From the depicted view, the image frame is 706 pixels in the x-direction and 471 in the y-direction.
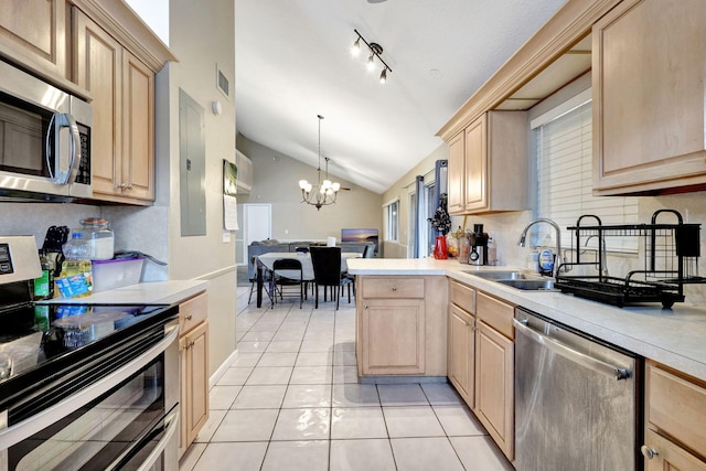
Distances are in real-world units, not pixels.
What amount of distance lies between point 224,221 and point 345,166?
6.07 meters

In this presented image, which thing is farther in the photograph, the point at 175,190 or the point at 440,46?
the point at 440,46

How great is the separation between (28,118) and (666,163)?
206 centimetres

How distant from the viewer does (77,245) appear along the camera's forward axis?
1545 millimetres

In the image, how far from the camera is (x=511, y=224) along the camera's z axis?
2.57 m

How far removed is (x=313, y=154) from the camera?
8.81 meters

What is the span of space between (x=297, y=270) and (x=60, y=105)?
3809 millimetres

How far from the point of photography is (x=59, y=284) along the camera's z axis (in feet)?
4.67

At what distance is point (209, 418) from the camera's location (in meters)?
1.97

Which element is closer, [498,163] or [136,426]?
[136,426]

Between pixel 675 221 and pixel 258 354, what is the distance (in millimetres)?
2963

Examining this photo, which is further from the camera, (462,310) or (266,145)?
(266,145)

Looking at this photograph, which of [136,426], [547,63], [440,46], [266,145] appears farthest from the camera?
[266,145]

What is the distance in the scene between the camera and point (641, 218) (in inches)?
57.7

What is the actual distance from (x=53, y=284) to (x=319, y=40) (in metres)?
2.72

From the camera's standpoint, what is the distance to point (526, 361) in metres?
1.37

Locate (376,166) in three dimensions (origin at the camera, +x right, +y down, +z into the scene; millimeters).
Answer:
(493, -1444, 6809)

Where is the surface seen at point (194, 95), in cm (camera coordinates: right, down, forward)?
(-106, -94, 220)

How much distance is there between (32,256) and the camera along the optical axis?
133 centimetres

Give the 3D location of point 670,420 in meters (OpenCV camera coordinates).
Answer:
(0.76, 0.44, 0.78)

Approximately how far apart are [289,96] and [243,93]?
4.50 feet

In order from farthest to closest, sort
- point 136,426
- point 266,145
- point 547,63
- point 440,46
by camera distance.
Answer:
1. point 266,145
2. point 440,46
3. point 547,63
4. point 136,426

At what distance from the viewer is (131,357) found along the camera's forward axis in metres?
1.04
